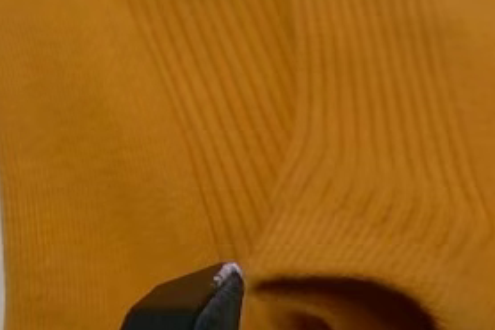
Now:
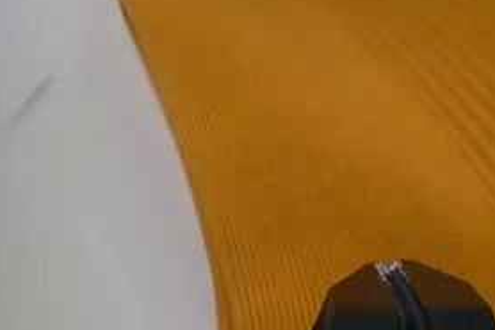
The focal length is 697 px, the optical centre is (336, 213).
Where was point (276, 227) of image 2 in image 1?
[69, 232]
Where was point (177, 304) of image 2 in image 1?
out of view
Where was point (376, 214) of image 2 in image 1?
[156, 234]
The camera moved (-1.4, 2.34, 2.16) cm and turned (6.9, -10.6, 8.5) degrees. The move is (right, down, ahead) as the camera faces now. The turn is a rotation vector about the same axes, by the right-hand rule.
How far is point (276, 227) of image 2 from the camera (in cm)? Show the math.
In image 1: (69, 232)
Lens distortion: small
Corrected for the turn = (69, 232) rotated by (-6.9, 10.6, -8.5) degrees = (217, 342)
Disparity in y = 342 - 227 = 115 px
Pixels from centre = 342 - 213 = 129 px
Depth = (focal length * move down - pixels from centre * move ahead) / disparity = (697 * 2.34 - 129 * 2.16) / 115 = (1630.98 - 278.64) / 115 = 1352.34 / 115 = 11.8 cm
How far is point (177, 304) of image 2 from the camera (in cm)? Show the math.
In image 1: out of view, so can't triangulate
Estimated depth ≈ 12.0 cm
